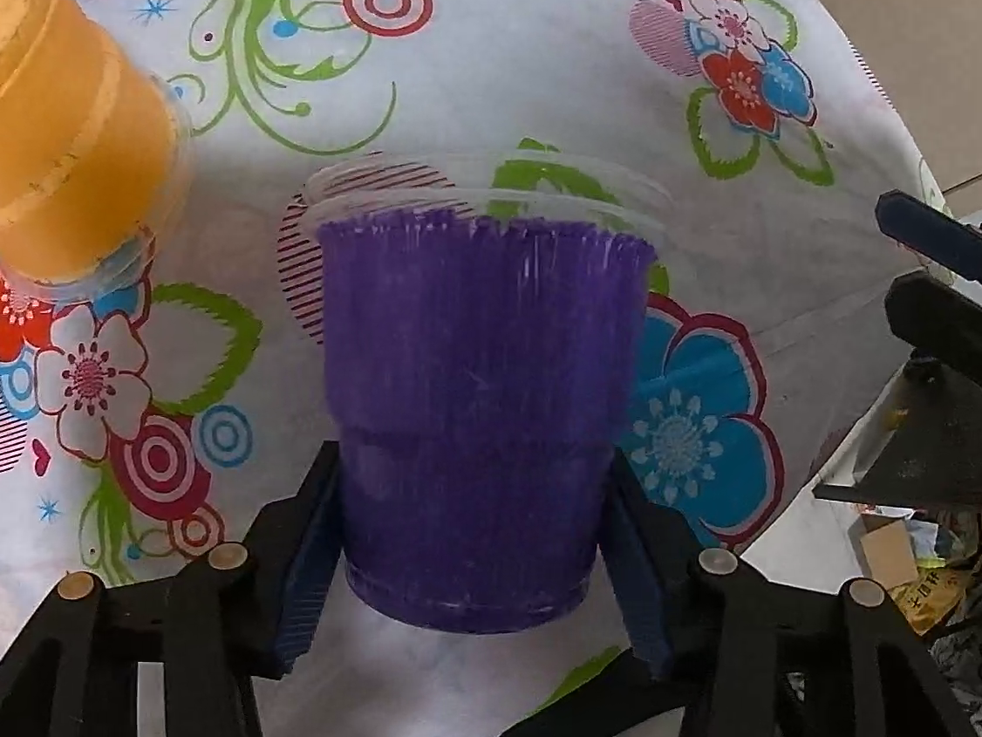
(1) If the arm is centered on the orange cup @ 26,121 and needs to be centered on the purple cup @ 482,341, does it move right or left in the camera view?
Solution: Right.
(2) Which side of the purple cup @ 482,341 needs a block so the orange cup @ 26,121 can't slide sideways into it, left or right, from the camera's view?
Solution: Left.
